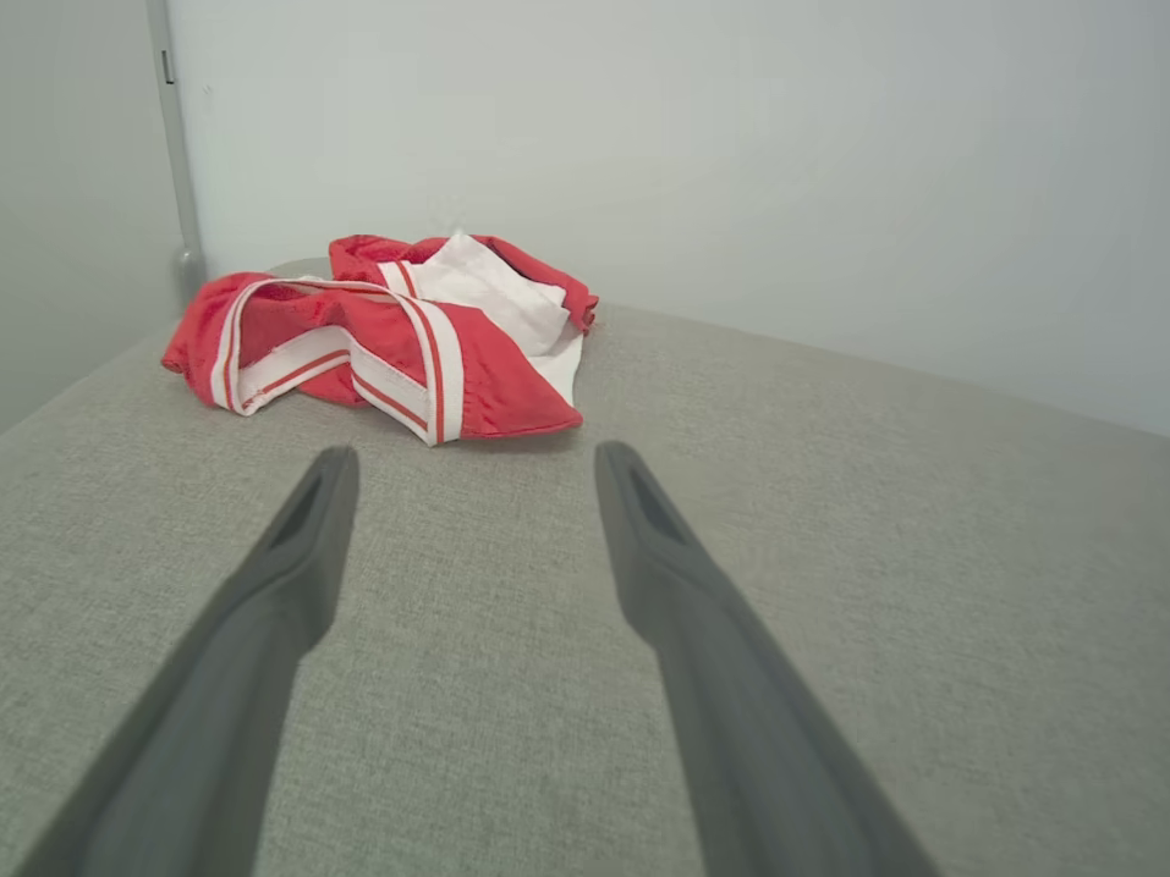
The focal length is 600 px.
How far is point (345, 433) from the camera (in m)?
0.301
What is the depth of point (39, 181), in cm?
54.5
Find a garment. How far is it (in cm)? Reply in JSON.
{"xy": [388, 336], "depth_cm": 28.8}
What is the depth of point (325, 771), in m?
0.180
